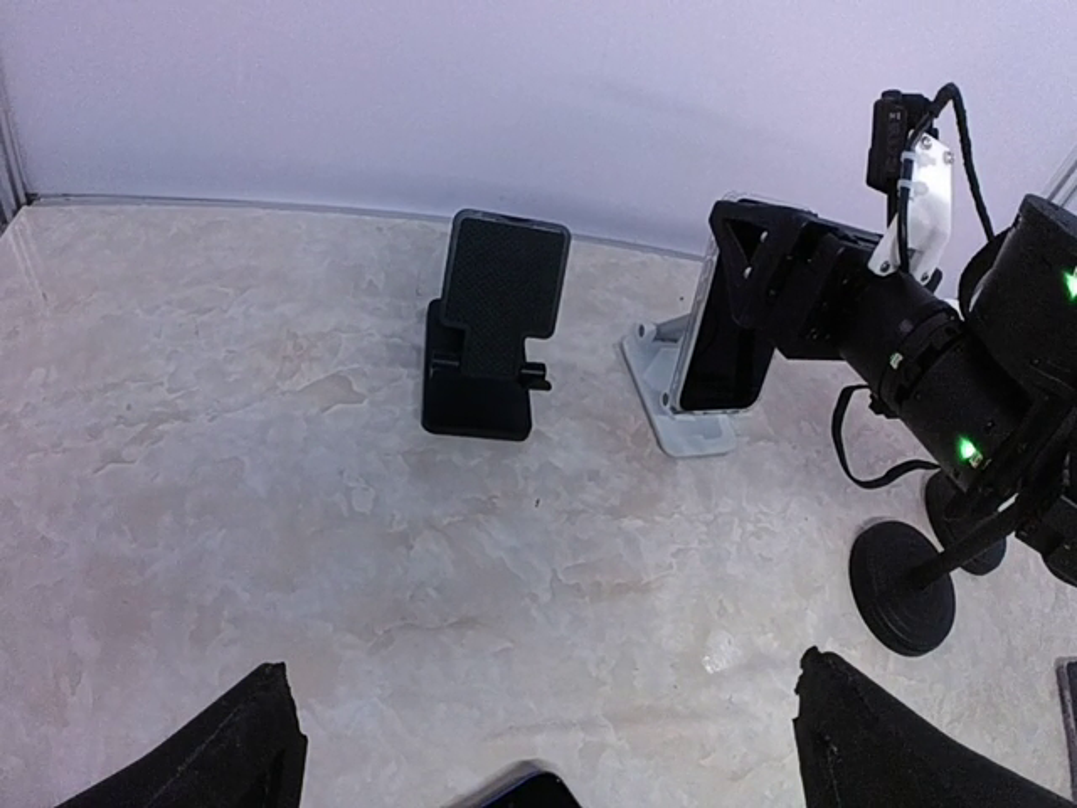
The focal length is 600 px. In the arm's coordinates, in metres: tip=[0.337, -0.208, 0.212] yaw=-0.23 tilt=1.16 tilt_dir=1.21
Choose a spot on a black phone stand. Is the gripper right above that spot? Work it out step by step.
Black phone stand: pixel (498, 302)
Going straight down, the gripper lands at: (422, 771)
Gap right in the image: about 0.012 m
Gap up in the image: about 0.236 m
Image right, in the arm's axes = (cos(yaw), sin(yaw)) = (cos(-0.23), sin(-0.23)) = (0.974, -0.228)
Image up, in the arm's axes = (-sin(yaw), cos(yaw)) = (0.228, 0.974)
Move = gap right * image right + gap up * image up = 0.012 * (0.974, -0.228) + 0.236 * (0.228, 0.974) = (0.065, 0.227) m
Target = tip + move = (0.337, -0.208) + (0.065, 0.227) = (0.402, 0.019) m
Length of the move = sqrt(0.065^2 + 0.227^2) = 0.236 m
Lined up (within 0.02 m)? 0.236 >= 0.02, so no
